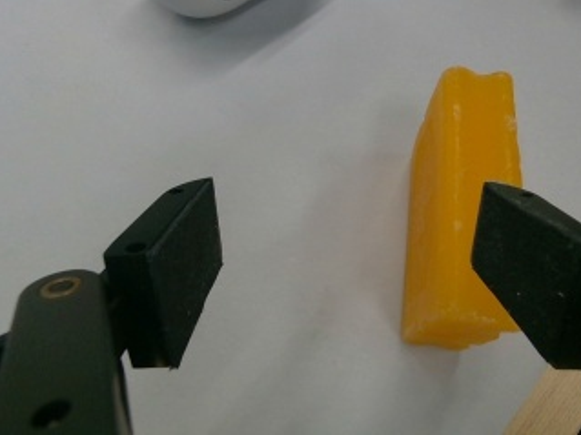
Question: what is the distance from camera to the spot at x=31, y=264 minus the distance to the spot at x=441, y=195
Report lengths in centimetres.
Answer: 5.6

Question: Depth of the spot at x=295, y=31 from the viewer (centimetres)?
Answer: 26.7

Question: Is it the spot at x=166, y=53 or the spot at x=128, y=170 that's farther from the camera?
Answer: spot at x=166, y=53

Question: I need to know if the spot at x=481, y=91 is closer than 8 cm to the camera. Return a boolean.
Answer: false

